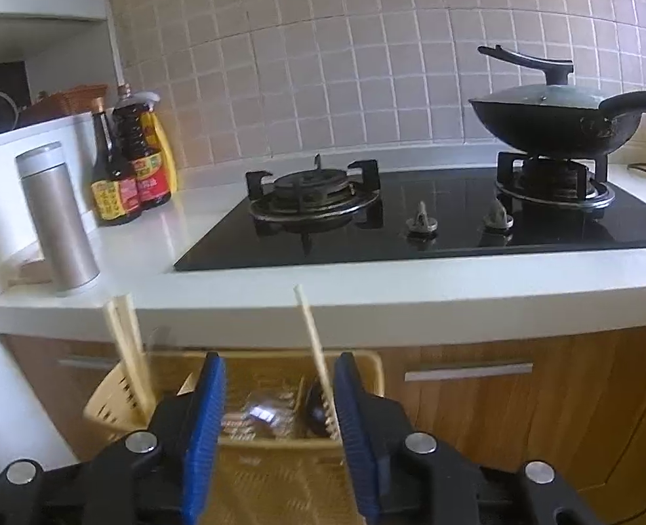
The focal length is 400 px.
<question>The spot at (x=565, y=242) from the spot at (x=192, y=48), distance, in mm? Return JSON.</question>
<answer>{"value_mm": 879}</answer>
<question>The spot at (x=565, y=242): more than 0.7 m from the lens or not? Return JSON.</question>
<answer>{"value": false}</answer>
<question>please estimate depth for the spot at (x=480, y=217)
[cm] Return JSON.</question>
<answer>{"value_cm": 52.3}</answer>
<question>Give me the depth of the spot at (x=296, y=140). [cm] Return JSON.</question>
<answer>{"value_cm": 91.4}</answer>
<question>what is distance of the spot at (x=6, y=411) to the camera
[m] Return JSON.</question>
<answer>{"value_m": 0.498}</answer>
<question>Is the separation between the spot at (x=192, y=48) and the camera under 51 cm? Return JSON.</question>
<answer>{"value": false}</answer>
